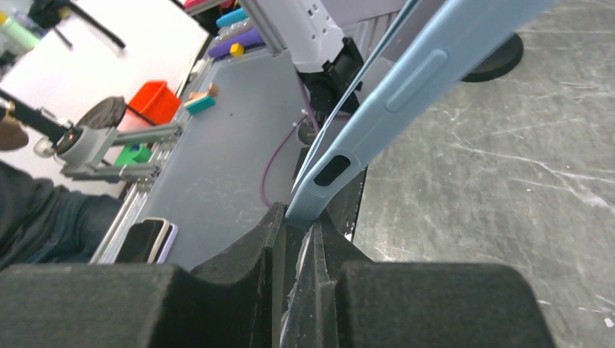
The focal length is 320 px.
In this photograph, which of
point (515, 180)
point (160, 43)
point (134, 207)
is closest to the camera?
point (515, 180)

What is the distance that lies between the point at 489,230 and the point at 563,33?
331 mm

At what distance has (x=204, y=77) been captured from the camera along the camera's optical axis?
2.979 ft

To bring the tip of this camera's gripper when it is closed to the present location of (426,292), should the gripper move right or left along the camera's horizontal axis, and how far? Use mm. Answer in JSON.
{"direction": "right", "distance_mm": 17}

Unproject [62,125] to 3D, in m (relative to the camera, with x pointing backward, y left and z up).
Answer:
(-0.815, 0.656, 0.123)

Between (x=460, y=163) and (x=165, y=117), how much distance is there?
2.204 m

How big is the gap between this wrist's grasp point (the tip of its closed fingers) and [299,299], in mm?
303

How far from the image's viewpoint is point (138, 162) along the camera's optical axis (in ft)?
2.653

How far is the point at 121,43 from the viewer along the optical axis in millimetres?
2312

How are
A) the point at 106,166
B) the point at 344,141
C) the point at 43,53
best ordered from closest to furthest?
1. the point at 344,141
2. the point at 106,166
3. the point at 43,53

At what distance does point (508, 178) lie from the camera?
380 mm

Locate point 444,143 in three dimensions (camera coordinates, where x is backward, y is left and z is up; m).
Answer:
(-0.446, -0.186, 0.042)

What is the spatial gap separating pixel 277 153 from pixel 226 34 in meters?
0.516

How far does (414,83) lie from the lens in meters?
0.077

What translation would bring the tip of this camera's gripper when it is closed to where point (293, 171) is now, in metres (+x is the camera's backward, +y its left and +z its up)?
(-0.392, 0.028, 0.021)

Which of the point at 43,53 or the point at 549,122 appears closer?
the point at 549,122

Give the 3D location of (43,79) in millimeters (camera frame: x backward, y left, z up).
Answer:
(-1976, 1716, 592)

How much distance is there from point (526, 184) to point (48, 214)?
112.7 cm

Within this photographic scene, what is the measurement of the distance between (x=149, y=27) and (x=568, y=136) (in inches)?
114.00

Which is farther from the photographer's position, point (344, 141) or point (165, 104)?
point (165, 104)

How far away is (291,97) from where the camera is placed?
66.0 cm

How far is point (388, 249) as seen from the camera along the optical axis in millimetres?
399

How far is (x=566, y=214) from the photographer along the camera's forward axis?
33.3cm

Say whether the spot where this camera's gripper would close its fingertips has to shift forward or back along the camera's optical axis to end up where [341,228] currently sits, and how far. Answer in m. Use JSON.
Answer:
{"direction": "forward", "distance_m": 0.295}

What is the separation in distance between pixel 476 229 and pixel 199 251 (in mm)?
430

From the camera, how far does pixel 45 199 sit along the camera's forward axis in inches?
35.48

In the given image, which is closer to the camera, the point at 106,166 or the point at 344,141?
the point at 344,141
